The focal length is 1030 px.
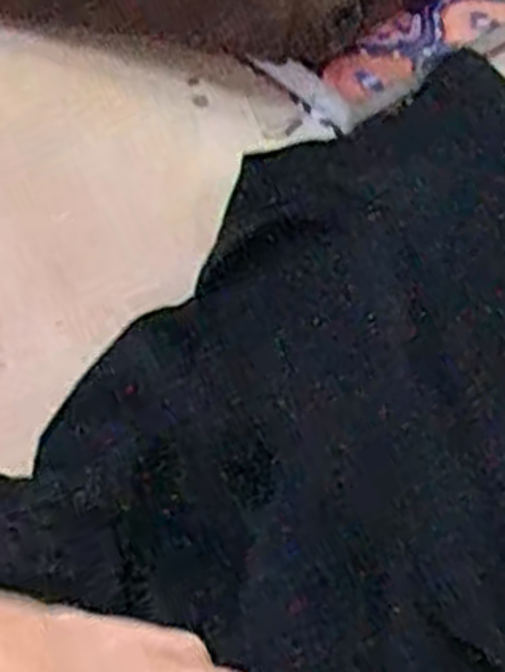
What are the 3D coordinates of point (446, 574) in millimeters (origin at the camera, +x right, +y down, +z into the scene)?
(67, 82, 364)

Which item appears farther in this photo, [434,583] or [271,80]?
[271,80]

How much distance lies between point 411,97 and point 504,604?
250mm

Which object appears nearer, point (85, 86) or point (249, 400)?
point (249, 400)

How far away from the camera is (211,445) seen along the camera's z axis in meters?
0.377

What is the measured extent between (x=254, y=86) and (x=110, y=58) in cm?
7.7

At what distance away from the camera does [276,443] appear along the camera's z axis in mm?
377

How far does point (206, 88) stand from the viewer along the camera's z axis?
0.525m

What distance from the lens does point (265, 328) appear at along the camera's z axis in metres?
0.397

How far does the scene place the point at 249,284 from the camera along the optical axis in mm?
414

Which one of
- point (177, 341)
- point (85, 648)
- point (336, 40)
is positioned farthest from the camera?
point (336, 40)

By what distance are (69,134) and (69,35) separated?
8.0 centimetres

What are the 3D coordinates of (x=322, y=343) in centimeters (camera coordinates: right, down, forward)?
(2.7, 0.2, 39.3)

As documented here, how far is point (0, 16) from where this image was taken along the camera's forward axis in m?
0.556

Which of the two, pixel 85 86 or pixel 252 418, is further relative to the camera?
pixel 85 86

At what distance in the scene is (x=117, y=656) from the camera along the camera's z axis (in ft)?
0.749

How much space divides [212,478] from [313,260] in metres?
0.098

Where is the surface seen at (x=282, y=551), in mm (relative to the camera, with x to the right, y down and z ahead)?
(11, 74, 364)

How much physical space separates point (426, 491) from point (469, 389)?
1.65 inches

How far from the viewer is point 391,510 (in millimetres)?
370

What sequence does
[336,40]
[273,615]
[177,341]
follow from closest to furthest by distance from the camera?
[273,615]
[177,341]
[336,40]

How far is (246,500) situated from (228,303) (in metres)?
0.082

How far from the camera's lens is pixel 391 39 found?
0.516 metres
